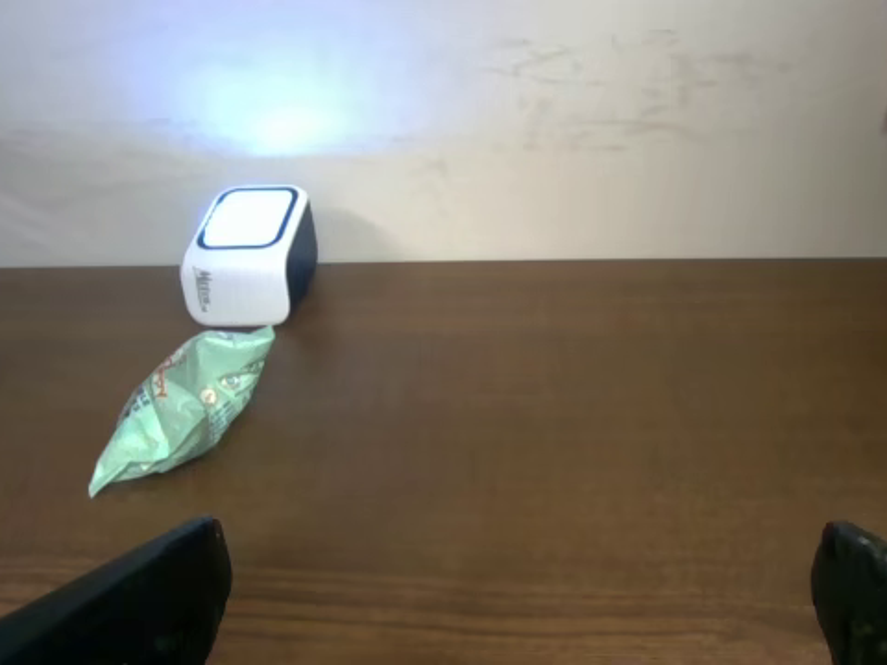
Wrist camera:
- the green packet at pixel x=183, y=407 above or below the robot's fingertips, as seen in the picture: Above.
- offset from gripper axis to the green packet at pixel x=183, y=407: Left by 7.8 inches; down by 4.6 inches.
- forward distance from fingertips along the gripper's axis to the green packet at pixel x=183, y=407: 9.0 inches.
